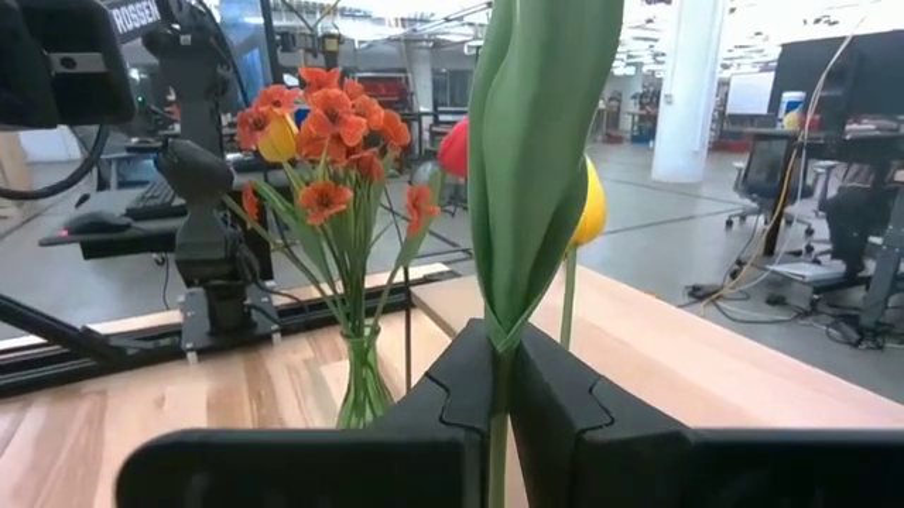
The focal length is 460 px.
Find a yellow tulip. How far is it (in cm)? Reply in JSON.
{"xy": [277, 140], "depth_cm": 30.4}
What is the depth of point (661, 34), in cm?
470.4
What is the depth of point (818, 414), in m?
0.269
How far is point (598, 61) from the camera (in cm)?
8.5
